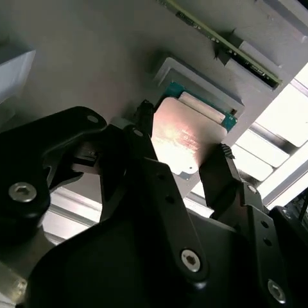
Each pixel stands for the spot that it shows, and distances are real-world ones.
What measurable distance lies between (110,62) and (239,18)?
0.08 m

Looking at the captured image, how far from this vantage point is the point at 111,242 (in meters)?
0.07

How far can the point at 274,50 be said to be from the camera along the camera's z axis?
145mm

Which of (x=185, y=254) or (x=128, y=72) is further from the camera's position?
(x=128, y=72)

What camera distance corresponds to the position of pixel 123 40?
0.15 meters

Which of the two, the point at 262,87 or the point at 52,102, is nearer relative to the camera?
the point at 262,87

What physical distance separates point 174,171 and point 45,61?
103mm

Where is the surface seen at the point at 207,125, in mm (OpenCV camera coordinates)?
(30, -16, 140)

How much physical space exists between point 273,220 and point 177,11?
0.11 metres

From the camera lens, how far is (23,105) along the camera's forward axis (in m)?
0.17

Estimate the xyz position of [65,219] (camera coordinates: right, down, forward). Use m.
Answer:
(-0.083, 0.061, 0.241)

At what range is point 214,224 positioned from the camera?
87mm

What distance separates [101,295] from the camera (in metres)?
0.05

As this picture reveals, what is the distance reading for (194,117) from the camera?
0.14m

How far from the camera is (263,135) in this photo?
18.6cm

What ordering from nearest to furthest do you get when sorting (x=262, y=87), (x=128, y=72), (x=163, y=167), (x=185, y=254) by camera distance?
(x=185, y=254) < (x=163, y=167) < (x=262, y=87) < (x=128, y=72)

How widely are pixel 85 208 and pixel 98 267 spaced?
18.3 centimetres

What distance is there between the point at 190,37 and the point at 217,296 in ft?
0.43

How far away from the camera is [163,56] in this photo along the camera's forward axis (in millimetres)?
151

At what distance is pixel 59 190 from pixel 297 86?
202 millimetres

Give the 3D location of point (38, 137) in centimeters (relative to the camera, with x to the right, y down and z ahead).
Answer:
(-3.8, -0.5, 8.6)

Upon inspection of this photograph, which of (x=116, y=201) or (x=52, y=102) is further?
(x=52, y=102)

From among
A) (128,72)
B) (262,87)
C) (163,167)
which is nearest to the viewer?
(163,167)
